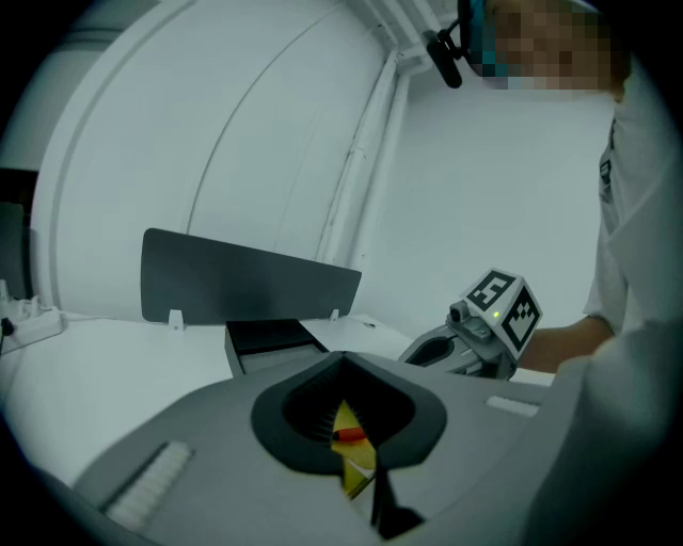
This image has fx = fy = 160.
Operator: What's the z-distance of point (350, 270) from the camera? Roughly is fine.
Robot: Its depth is about 72cm.
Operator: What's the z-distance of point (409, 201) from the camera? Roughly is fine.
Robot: Looks like 86cm.
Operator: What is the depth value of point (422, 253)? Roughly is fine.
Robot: Roughly 80cm.
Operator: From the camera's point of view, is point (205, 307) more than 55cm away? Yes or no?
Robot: no
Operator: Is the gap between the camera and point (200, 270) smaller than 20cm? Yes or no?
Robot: no
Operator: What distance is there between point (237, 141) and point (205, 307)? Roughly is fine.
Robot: About 52cm apart.
